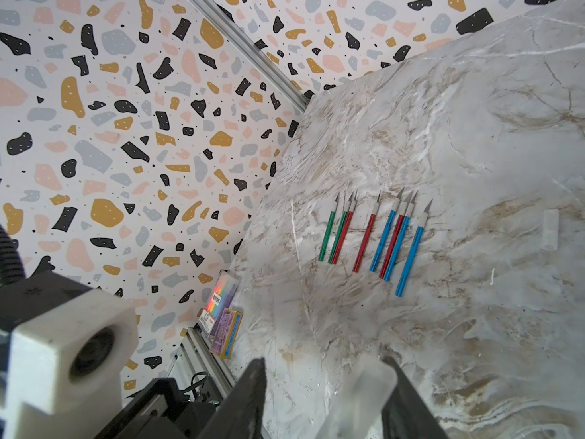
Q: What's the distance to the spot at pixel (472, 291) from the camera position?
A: 10.9 inches
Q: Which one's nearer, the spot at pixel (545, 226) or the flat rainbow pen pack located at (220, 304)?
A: the spot at pixel (545, 226)
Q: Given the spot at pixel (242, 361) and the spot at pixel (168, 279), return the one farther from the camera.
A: the spot at pixel (168, 279)
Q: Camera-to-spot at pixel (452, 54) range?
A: 17.9 inches
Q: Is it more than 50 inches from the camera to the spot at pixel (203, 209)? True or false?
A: false
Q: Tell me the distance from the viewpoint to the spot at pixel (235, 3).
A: 26.8 inches
